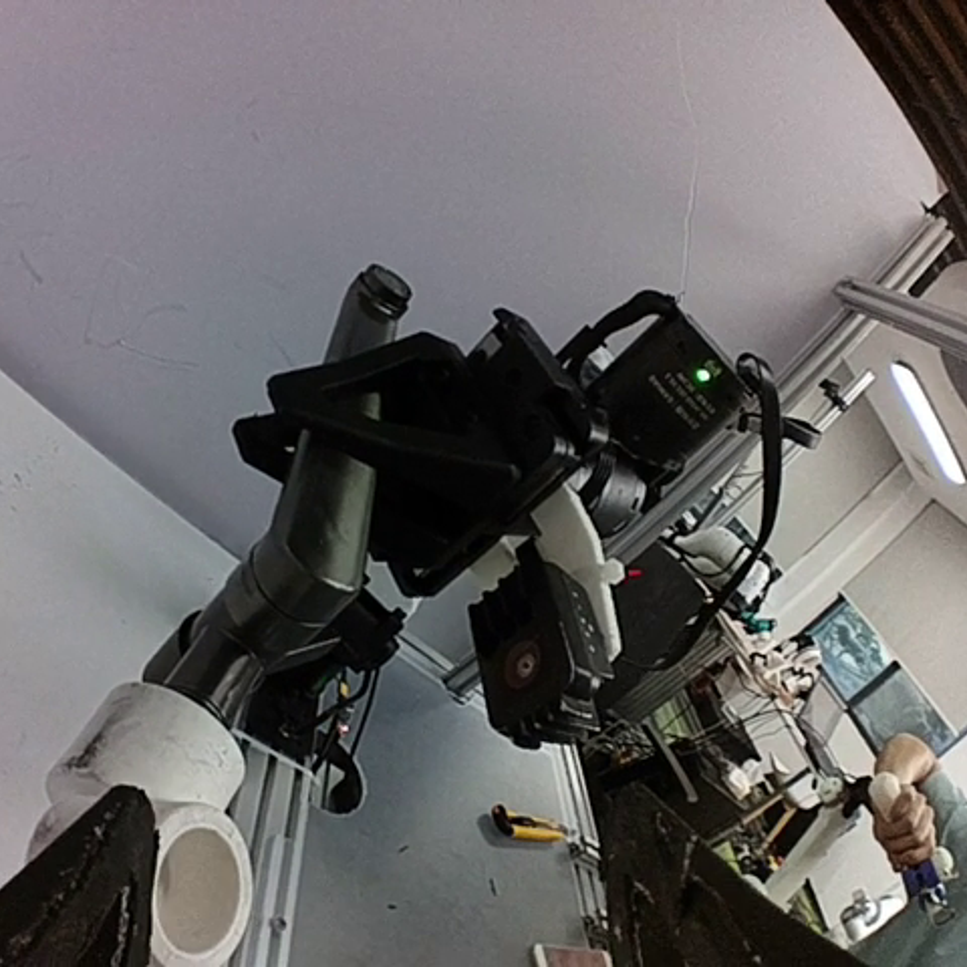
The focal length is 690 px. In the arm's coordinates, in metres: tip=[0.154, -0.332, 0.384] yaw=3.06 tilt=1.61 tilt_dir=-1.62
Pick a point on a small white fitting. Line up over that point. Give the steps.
Small white fitting: pixel (150, 736)
Where the gripper would land: (215, 931)
Offset right in the image: about -0.028 m
Offset up in the image: about 0.032 m
Image right, in the arm's axes = (cos(yaw), sin(yaw)) = (cos(3.06), sin(3.06)) = (-0.997, 0.082)
Image up, in the arm's axes = (-sin(yaw), cos(yaw)) = (-0.082, -0.997)
Move = offset right * image right + offset up * image up = -0.028 * (-0.997, 0.082) + 0.032 * (-0.082, -0.997) = (0.025, -0.034) m
Target = tip + move = (0.154, -0.332) + (0.025, -0.034) = (0.179, -0.366) m
Length of the move = sqrt(0.025^2 + (-0.034)^2) = 0.042 m
Lined up before moving (within 0.02 m)? 0.042 >= 0.02, so no
